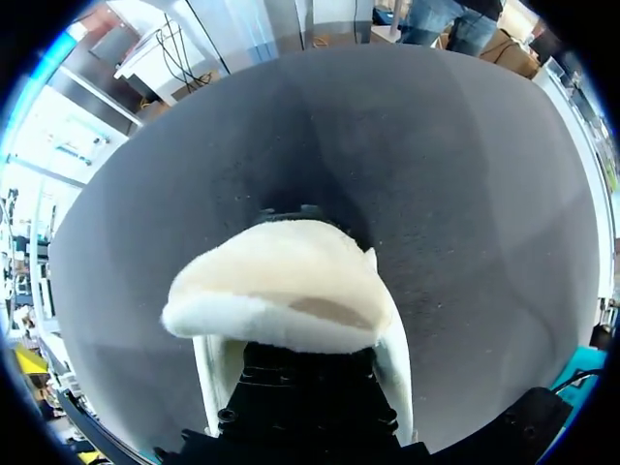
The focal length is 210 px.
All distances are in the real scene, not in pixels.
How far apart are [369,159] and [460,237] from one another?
0.100 metres

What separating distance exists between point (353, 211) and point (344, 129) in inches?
2.90

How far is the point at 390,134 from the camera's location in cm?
15.1

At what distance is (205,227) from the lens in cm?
15.9

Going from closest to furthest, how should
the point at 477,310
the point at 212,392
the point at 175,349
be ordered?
1. the point at 212,392
2. the point at 477,310
3. the point at 175,349

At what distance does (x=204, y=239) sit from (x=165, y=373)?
0.168 metres

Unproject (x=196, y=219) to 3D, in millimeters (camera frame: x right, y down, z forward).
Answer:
(-99, -16, 161)

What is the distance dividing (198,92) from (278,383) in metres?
0.298

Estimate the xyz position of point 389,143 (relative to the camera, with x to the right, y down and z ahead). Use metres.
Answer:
(0.069, -0.079, 0.150)

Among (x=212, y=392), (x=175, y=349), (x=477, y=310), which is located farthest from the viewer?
(x=175, y=349)

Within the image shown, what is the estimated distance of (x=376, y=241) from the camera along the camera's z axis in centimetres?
14.3

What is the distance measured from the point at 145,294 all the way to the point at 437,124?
13.49 inches

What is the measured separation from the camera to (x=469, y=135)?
14.2cm

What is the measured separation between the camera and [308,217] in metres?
0.150

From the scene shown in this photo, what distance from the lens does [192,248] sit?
0.159 metres

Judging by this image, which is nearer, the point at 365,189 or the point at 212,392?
the point at 212,392

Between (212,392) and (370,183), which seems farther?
(370,183)

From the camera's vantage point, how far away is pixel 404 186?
14.5cm

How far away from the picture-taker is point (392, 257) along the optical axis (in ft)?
0.461

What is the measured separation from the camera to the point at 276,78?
0.562 ft

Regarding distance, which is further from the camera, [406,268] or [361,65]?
[361,65]

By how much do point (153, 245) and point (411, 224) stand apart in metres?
0.237

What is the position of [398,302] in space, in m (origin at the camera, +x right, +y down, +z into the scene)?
(0.067, 0.048, 0.136)
